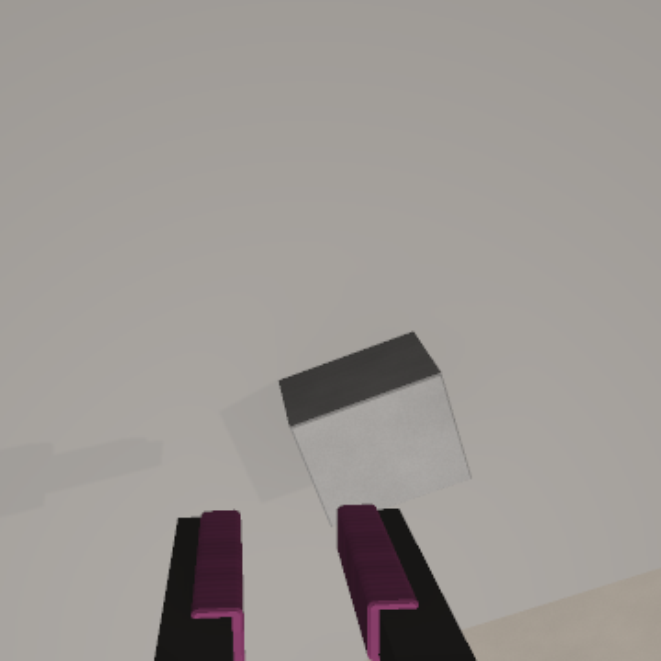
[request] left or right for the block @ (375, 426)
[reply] right
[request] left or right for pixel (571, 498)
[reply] right
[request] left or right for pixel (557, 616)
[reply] right
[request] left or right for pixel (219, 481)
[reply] left
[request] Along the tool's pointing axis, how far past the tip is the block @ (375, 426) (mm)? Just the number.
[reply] 55
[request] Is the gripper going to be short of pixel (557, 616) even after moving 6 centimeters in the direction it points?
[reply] Yep
